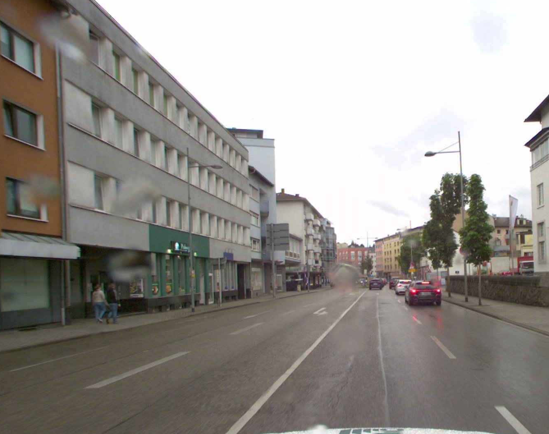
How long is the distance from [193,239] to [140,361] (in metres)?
21.5

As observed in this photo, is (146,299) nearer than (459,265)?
Yes

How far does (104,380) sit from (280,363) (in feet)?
9.27

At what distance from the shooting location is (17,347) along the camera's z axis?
43.5 feet

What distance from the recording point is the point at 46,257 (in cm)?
1672

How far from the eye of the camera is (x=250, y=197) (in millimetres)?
43776

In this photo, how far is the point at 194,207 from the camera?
3040 centimetres

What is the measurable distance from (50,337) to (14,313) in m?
2.22

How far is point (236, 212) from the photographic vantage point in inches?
1531

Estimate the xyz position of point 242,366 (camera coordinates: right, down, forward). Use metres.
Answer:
(-0.55, 2.65, 7.19)

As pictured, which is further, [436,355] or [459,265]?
[459,265]

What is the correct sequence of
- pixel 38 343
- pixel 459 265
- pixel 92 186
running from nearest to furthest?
1. pixel 38 343
2. pixel 92 186
3. pixel 459 265

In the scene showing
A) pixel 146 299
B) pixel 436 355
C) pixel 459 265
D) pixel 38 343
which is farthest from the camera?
pixel 459 265

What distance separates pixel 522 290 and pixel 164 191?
21192 mm

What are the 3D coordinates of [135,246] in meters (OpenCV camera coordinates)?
(-7.03, 1.69, 23.32)

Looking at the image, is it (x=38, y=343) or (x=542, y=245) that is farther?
(x=542, y=245)

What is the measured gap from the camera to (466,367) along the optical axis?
6082 mm

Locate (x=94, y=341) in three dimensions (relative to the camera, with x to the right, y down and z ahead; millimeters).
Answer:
(-5552, 3990, 13928)

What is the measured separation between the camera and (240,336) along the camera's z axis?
1163cm

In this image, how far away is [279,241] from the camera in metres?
44.4

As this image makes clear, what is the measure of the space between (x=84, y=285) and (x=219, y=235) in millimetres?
13977

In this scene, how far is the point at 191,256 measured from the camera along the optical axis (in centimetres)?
2587

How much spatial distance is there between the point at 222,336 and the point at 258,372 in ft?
18.0
